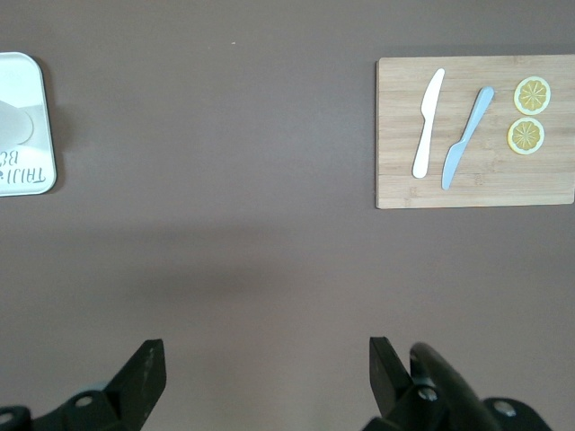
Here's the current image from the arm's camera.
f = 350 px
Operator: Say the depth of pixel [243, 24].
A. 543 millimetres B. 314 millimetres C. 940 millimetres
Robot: A
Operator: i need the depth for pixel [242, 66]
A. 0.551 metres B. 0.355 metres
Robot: A
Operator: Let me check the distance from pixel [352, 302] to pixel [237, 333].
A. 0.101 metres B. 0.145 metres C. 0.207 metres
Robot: C
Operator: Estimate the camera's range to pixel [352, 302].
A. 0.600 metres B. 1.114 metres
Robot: A
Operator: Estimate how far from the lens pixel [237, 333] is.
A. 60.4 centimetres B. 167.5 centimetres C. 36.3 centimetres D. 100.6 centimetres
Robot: A
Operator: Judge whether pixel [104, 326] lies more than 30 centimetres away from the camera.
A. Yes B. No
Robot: A
